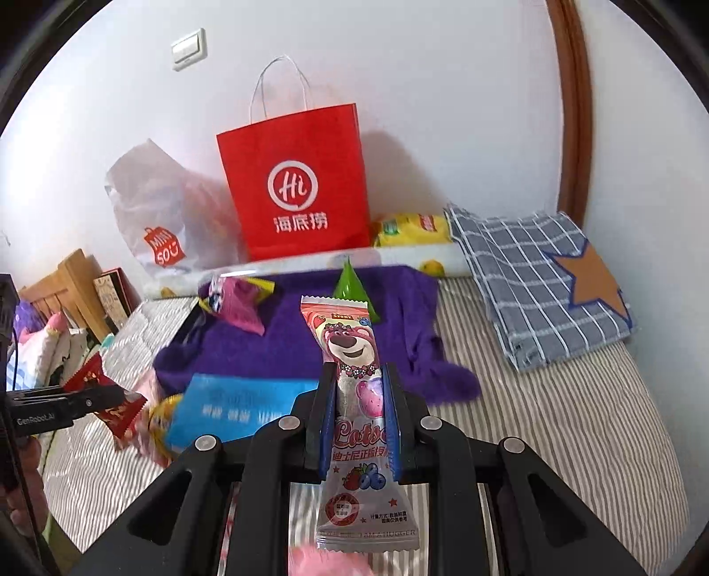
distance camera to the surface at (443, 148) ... 45.6 cm.
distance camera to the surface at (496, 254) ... 36.1 cm.
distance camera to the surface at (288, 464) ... 6.4 cm.
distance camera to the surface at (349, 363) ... 11.4 cm.
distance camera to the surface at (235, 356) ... 32.7 cm.
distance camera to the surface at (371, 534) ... 7.3 cm.
